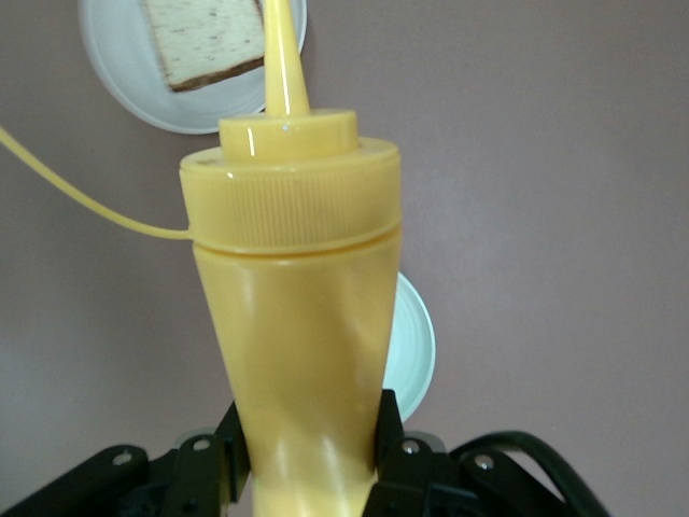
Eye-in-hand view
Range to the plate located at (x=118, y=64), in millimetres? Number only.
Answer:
381
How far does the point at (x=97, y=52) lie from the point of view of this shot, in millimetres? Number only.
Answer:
374
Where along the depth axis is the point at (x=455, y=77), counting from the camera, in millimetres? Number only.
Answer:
378
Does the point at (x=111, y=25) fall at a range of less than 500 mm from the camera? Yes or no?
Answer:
Yes
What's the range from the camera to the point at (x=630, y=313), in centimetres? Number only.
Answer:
39.6
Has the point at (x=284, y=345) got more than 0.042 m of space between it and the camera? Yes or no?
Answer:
Yes
